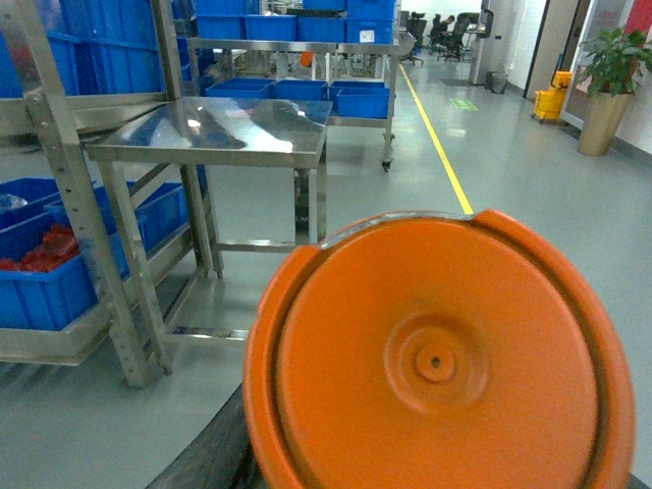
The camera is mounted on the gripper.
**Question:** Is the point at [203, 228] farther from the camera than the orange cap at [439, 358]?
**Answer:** Yes.

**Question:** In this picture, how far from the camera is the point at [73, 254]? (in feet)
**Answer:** 4.1 feet.

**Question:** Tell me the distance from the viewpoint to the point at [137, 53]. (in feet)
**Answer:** 4.3 feet.

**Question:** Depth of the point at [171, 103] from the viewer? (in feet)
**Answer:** 4.5 feet.

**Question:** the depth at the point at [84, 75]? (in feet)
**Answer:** 3.8 feet.

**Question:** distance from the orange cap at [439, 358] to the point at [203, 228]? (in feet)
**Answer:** 5.6 feet.

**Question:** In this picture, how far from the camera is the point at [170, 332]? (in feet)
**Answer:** 4.2 feet.

